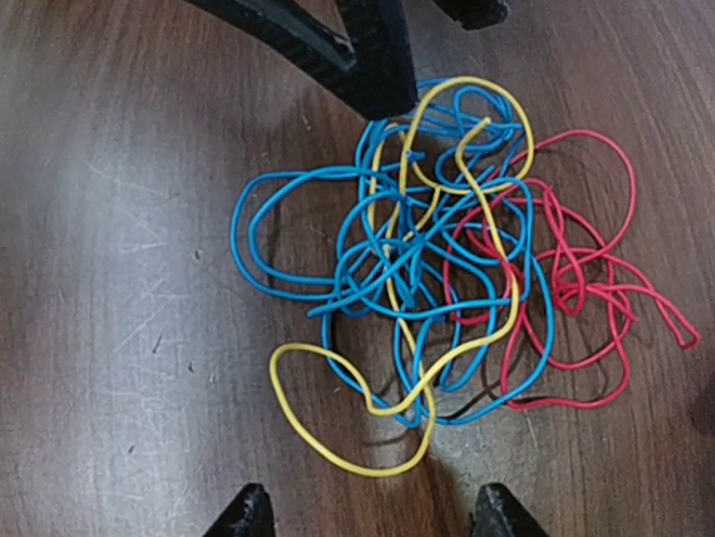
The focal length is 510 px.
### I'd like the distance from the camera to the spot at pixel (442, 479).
approx. 16 cm

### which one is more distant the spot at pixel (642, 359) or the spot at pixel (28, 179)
the spot at pixel (28, 179)

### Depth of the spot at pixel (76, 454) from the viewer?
approx. 17 cm

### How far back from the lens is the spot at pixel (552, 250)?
approx. 18 cm

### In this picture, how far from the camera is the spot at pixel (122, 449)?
approx. 17 cm

